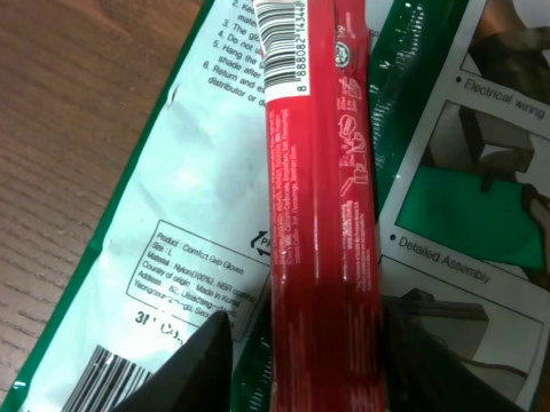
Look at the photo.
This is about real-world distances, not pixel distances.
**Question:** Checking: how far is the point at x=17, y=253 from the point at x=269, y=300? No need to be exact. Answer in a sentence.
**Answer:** The distance separating the point at x=17, y=253 and the point at x=269, y=300 is roughly 0.08 m.

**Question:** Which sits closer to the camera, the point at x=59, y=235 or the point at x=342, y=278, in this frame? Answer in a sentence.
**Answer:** Measured from the camera, the closer of the point at x=59, y=235 and the point at x=342, y=278 is the point at x=342, y=278.

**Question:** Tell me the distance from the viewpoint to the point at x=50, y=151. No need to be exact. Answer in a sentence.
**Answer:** From the viewpoint of this photo, the point at x=50, y=151 is 0.12 m away.

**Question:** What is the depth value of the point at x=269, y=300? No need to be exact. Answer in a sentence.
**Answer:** The point at x=269, y=300 sits 0.10 m from the camera.

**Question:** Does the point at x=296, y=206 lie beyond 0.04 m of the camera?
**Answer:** Yes.

